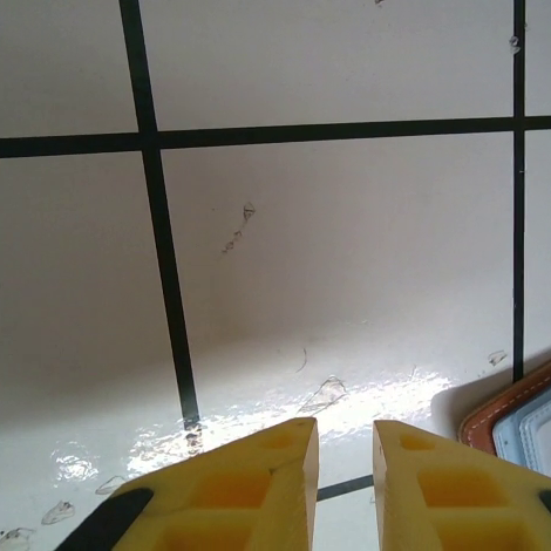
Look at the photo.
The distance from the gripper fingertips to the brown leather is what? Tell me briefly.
2.4 inches, roughly.
